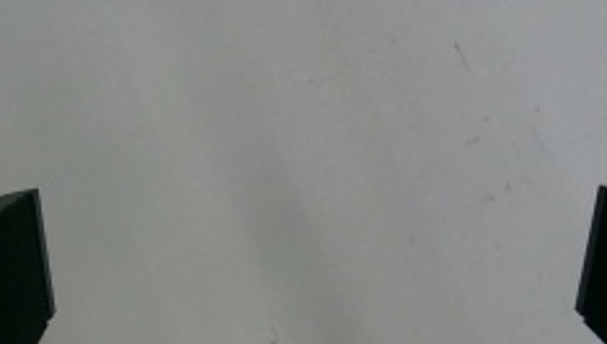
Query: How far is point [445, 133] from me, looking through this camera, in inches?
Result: It's 10 inches away.
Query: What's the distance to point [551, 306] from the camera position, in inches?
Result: Estimated at 10 inches.
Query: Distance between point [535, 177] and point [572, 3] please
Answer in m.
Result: It comes to 0.08 meters.
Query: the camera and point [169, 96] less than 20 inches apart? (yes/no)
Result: yes
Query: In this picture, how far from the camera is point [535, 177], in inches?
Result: 10 inches from the camera.
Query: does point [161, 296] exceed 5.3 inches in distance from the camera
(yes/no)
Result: yes
